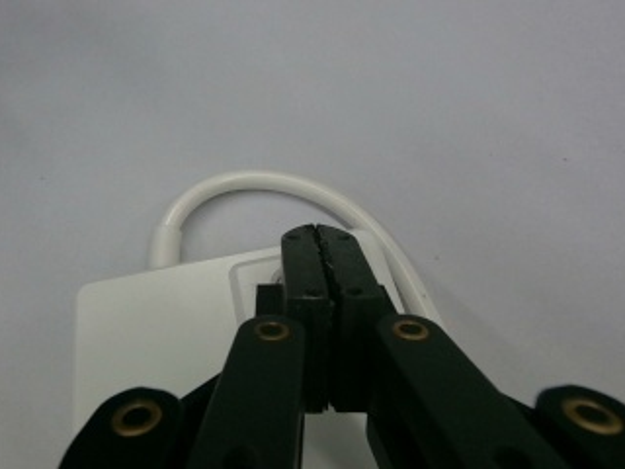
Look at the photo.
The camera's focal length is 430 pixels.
> Tell me how far into the scene the spot at pixel (315, 30) sits, measured from the camera. (in metres) Digits only.
0.20
> Next: depth of the spot at pixel (286, 73) minus depth of the spot at pixel (235, 210). (in metres) Digits only.
0.04
> Give the depth of the spot at pixel (502, 88) relative to the camera. (in metres) Digits only.
0.19
> Compute the depth of the spot at pixel (405, 98) in camera coordinates. (in metres) Digits only.
0.18
> Give me the depth of the spot at pixel (317, 380). (in metres) Digits only.
0.08
